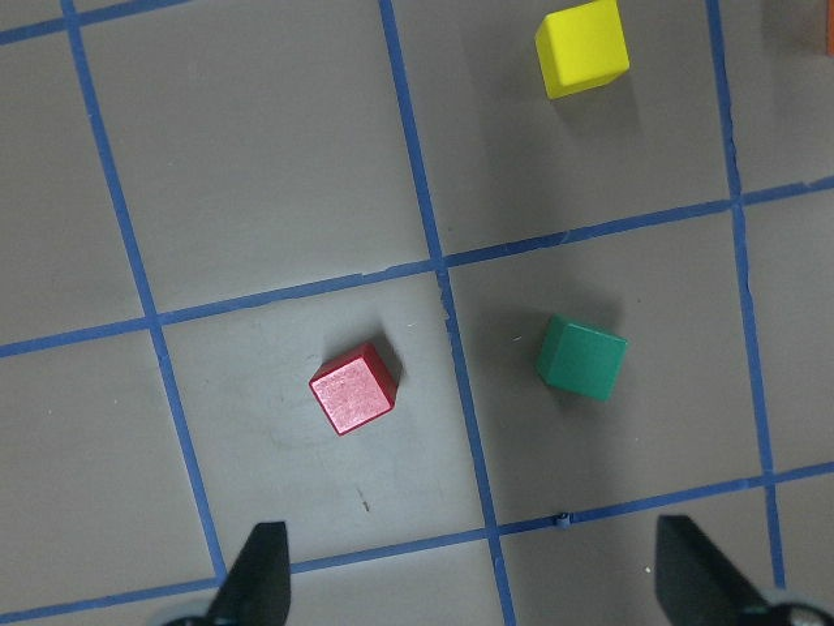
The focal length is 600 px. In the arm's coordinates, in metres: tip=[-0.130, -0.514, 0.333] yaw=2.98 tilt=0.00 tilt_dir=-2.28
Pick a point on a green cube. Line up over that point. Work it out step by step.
Green cube: at (580, 359)
Spot straight below the gripper: (438, 340)
Error right in the image ≈ 0.104 m
Error up in the image ≈ -0.009 m
Image right, in the arm's axes = (cos(yaw), sin(yaw)) = (cos(2.98), sin(2.98)) = (-0.987, 0.161)
Image up, in the arm's axes = (-sin(yaw), cos(yaw)) = (-0.161, -0.987)
Move = error right × image right + error up × image up = 0.104 × (-0.987, 0.161) + (-0.009) × (-0.161, -0.987) = (-0.101, 0.026) m
Target = tip + move = (-0.130, -0.514) + (-0.101, 0.026) = (-0.231, -0.488) m
Distance to move = √((-0.101)² + 0.026²) = 0.104 m
Lined up already (within 0.02 m)? 0.104 ≥ 0.02, so no
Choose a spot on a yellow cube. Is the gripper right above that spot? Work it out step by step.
Yellow cube: at (580, 42)
Spot straight below the gripper: (438, 340)
Error right in the image ≈ 0.101 m
Error up in the image ≈ 0.214 m
Image right, in the arm's axes = (cos(yaw), sin(yaw)) = (cos(2.98), sin(2.98)) = (-0.987, 0.161)
Image up, in the arm's axes = (-sin(yaw), cos(yaw)) = (-0.161, -0.987)
Move = error right × image right + error up × image up = 0.101 × (-0.987, 0.161) + 0.214 × (-0.161, -0.987) = (-0.134, -0.195) m
Target = tip + move = (-0.130, -0.514) + (-0.134, -0.195) = (-0.264, -0.709) m
Distance to move = √((-0.134)² + (-0.195)²) = 0.237 m
Lined up (within 0.02 m)? 0.237 ≥ 0.02, so no
